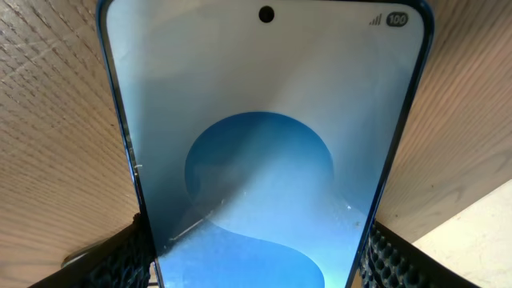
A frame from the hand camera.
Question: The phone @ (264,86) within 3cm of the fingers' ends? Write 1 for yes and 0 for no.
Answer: 0

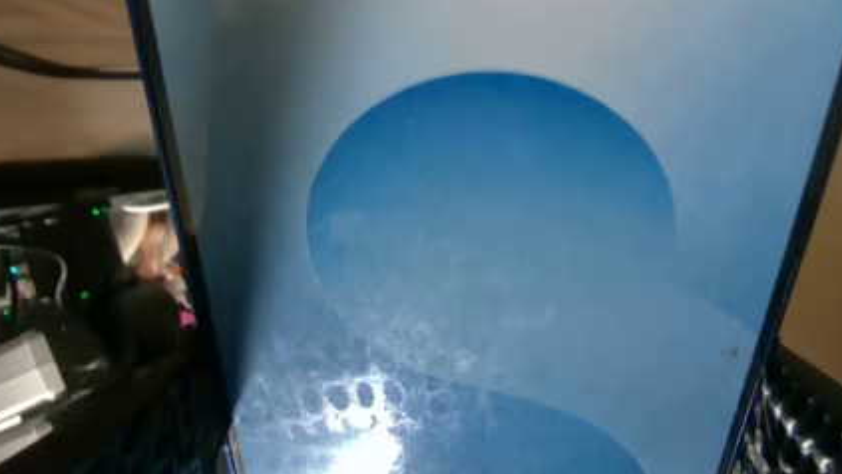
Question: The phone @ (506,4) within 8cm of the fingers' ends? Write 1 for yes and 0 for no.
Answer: 1

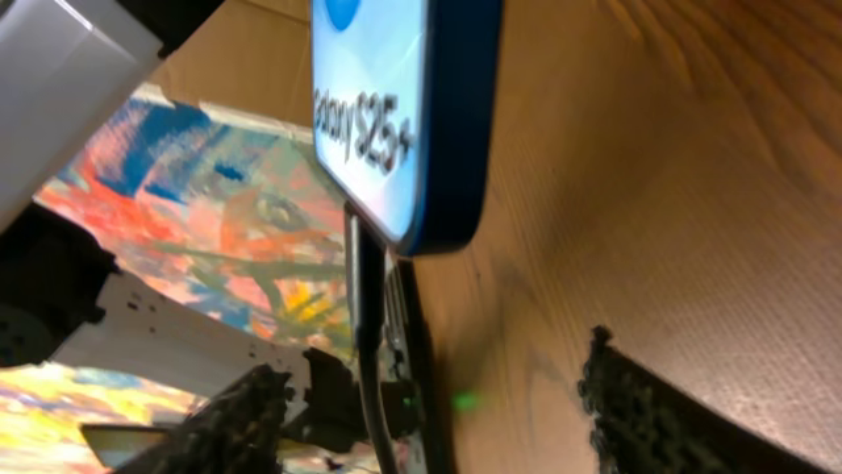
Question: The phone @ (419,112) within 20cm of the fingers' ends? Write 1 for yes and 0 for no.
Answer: 1

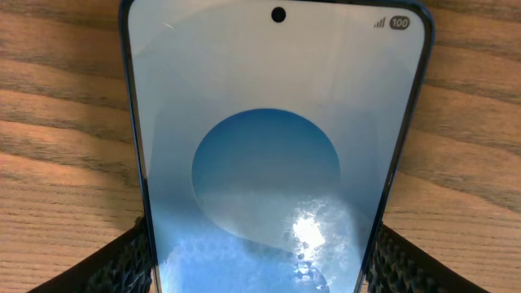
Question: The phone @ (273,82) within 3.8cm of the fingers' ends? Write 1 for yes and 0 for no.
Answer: 0

